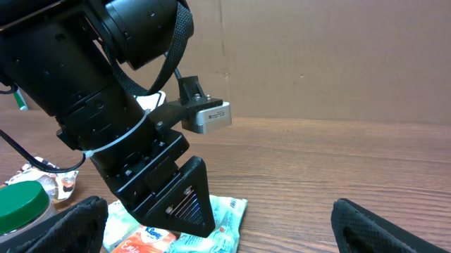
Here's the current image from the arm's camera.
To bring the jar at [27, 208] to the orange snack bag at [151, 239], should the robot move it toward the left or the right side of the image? right
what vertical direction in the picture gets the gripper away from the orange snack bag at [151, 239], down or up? up
